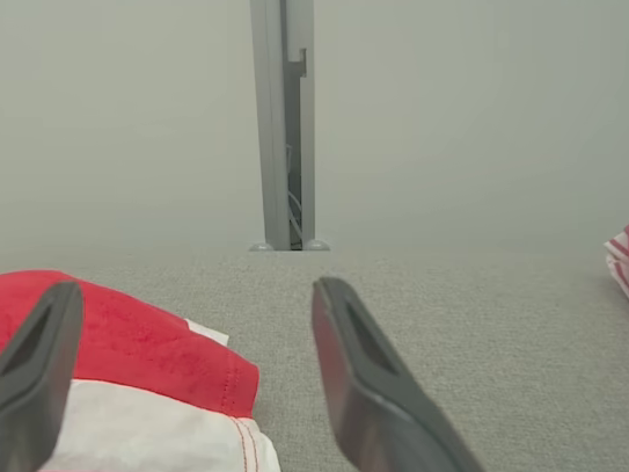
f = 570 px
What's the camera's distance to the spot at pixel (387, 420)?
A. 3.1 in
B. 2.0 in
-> A
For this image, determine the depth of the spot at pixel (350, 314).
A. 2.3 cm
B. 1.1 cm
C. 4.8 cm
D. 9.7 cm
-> D
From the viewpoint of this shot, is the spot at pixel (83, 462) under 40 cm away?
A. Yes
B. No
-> A
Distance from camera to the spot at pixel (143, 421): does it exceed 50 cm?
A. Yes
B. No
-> B
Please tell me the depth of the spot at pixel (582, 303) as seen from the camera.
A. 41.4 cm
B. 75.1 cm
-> A
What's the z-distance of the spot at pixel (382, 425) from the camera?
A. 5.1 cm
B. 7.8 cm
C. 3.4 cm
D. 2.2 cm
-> B
